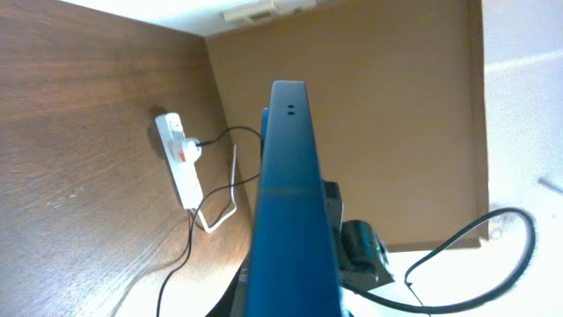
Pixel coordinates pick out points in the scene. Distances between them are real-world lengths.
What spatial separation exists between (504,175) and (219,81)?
2299mm

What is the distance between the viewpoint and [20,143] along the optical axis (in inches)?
12.45

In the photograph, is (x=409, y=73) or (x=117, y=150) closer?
(x=117, y=150)

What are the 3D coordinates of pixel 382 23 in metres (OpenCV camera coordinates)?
(0.286, -0.388, 0.812)

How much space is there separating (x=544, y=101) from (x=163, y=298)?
2.54m

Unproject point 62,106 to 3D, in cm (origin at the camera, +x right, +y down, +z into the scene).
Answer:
(-29.1, -6.9, 37.5)

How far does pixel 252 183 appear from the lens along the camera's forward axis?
1.04 metres

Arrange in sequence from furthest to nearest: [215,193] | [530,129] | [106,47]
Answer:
[530,129] > [215,193] > [106,47]

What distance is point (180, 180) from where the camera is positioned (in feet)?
1.98

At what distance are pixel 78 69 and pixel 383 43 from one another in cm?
75.0

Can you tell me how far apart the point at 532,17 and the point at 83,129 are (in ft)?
7.94

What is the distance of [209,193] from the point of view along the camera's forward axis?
0.76 m

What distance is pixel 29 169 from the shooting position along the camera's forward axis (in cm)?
32.1

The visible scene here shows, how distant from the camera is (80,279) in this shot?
356mm

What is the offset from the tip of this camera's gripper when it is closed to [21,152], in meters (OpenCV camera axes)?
(-0.290, -0.041, 0.220)

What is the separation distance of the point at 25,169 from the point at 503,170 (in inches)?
106.17

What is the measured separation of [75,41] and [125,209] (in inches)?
10.21

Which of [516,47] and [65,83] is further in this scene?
[516,47]

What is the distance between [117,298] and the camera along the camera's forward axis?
0.41m

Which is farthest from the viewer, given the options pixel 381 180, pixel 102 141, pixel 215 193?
pixel 381 180

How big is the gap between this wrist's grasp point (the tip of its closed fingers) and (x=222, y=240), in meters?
0.73

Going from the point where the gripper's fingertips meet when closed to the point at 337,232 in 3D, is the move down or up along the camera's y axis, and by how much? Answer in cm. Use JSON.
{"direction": "down", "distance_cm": 5.4}

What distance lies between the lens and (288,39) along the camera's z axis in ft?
2.85

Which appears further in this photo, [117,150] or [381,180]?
[381,180]

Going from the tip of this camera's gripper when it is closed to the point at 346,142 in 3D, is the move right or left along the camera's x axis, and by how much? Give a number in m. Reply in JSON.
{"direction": "right", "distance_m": 0.208}

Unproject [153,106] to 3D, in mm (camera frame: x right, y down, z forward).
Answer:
(-261, -107, 577)

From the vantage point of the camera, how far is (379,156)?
92.2 centimetres
